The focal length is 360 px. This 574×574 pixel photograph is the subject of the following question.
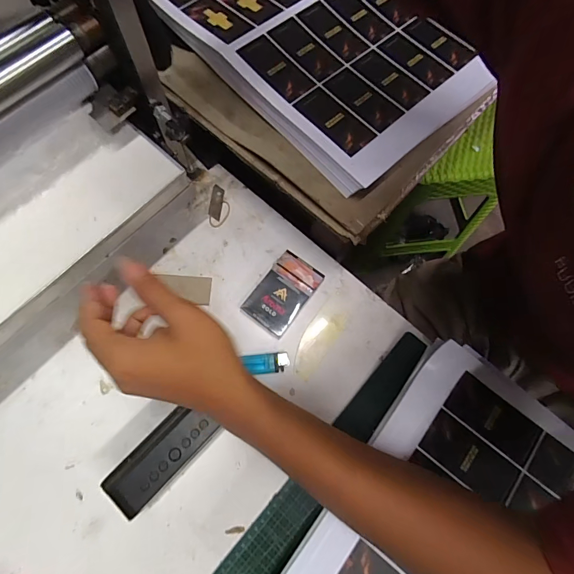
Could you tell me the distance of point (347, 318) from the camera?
0.462 m

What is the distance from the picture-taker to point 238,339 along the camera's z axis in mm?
448

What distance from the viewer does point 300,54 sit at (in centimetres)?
44.0

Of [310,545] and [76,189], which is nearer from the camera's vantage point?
[310,545]

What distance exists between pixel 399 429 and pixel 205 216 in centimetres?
36.0

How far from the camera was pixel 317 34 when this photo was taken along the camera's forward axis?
45.3 centimetres

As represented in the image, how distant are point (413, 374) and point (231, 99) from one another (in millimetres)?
396

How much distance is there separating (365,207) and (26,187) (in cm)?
35.5

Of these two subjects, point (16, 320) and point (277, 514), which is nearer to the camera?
point (16, 320)

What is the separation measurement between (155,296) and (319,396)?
261mm

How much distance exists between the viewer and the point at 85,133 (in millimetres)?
377

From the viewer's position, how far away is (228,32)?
0.442m

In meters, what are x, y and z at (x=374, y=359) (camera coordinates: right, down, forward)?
(0.110, 0.091, 0.450)

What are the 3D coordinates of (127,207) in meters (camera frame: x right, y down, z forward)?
(-0.162, -0.080, 0.362)

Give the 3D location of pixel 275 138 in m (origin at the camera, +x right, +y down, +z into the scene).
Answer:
(-0.013, -0.179, 0.432)

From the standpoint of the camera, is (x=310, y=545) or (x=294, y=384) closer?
(x=310, y=545)

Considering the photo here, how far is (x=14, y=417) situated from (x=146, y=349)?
29.4 centimetres

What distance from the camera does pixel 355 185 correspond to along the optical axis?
393 millimetres

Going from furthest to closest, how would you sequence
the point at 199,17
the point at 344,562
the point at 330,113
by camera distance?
the point at 199,17
the point at 330,113
the point at 344,562

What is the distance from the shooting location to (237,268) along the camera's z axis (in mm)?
474

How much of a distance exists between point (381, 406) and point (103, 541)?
333 mm

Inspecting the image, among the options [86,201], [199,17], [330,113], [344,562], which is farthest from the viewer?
[199,17]

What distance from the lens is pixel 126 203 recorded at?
36.4cm
